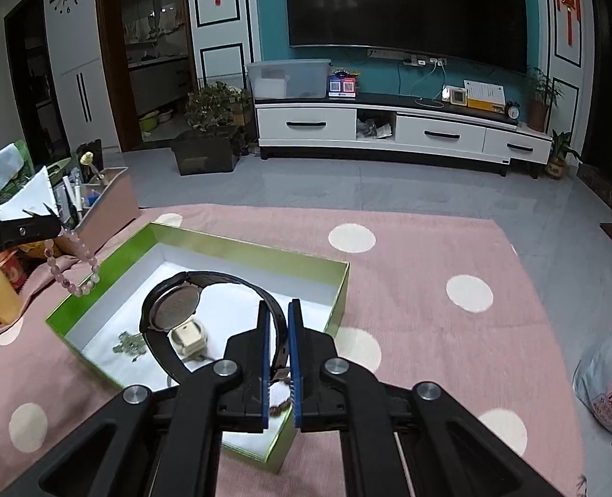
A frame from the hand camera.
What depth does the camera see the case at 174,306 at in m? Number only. 0.13
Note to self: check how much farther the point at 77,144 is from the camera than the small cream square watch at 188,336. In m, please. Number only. 2.00
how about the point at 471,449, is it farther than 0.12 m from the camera No
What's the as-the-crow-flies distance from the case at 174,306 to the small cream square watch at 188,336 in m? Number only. 0.14
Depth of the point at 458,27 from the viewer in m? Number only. 1.33
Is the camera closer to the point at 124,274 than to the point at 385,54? Yes
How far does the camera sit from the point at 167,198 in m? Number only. 1.53
